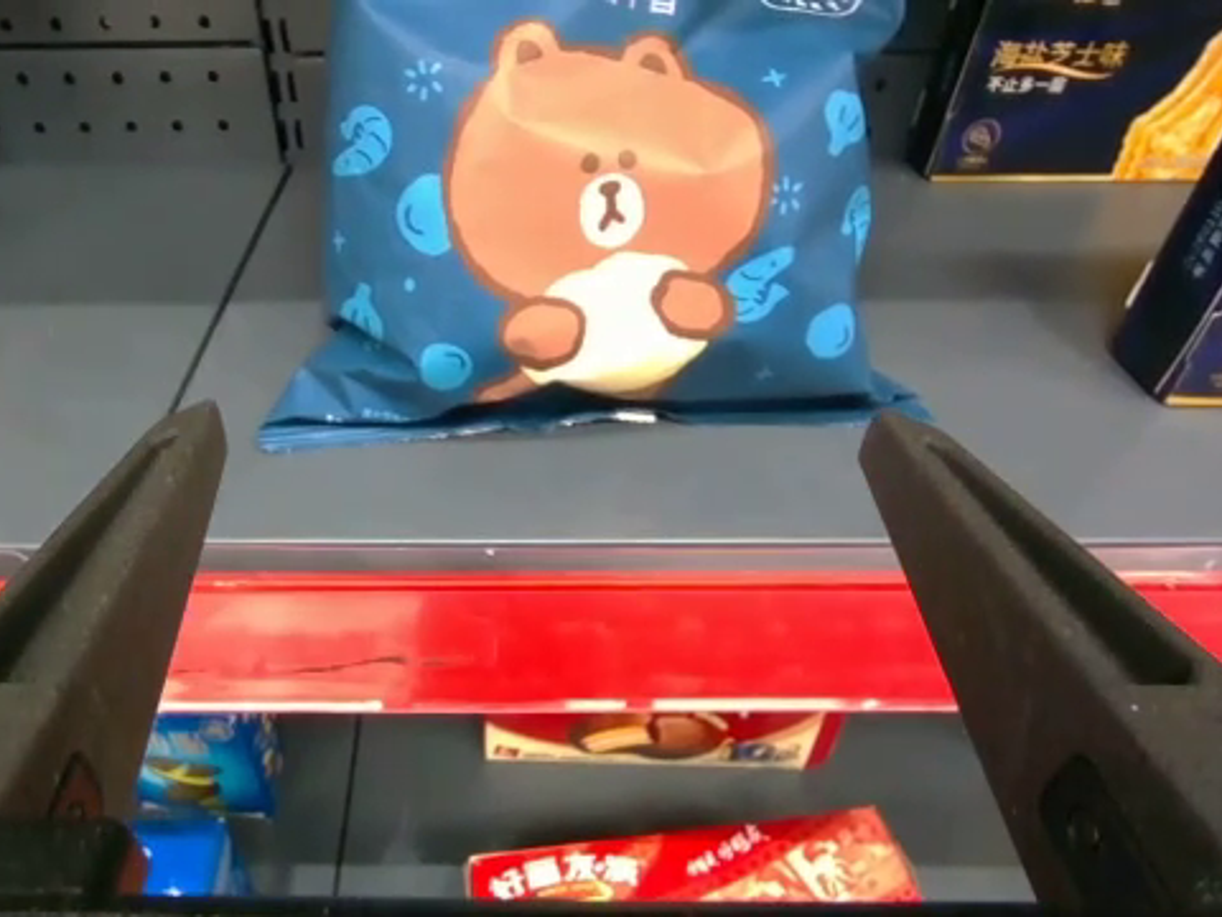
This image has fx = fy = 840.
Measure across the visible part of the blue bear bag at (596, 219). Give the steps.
True size: about 15.8 cm
Edge pixels: (330, 225), (872, 214)
Size in pixels = sqrt((872 - 330)^2 + (225 - 214)^2) = 542 px
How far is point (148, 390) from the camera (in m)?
0.284
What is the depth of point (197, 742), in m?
0.541
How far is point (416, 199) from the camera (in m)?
0.223
